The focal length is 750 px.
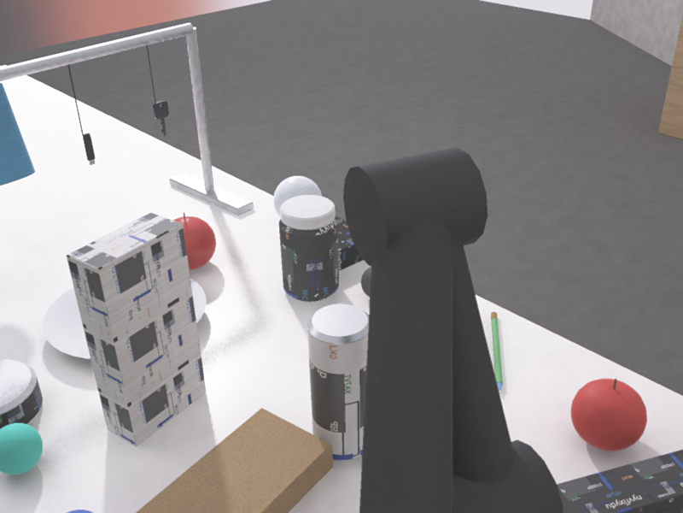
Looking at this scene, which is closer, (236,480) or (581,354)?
(236,480)

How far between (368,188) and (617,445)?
35.7 centimetres

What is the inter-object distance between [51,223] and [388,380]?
2.609ft

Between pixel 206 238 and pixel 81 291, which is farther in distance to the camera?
pixel 206 238

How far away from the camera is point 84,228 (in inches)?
40.78

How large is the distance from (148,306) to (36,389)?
0.536ft

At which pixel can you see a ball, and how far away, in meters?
(19, 448), 0.626 meters

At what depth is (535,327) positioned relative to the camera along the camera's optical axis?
2.681 ft

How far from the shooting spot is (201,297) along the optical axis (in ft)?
2.79

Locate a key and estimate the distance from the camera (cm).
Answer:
[161, 113], 99.8 cm

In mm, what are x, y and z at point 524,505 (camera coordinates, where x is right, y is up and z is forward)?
(105, -142, 430)

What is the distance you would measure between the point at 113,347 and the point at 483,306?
0.42 meters

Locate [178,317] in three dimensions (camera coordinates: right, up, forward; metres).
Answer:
(-0.146, -0.054, 0.670)

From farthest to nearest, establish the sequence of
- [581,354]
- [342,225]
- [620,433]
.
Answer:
[342,225] → [581,354] → [620,433]

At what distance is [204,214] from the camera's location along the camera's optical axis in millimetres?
1067

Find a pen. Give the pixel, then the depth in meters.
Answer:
(496,350), 0.772 meters

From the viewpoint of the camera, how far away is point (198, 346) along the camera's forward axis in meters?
0.70

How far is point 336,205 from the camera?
9.324 feet

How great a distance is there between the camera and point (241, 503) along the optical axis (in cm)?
58.0

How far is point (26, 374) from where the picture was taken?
71.0 cm

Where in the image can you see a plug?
(89, 149)
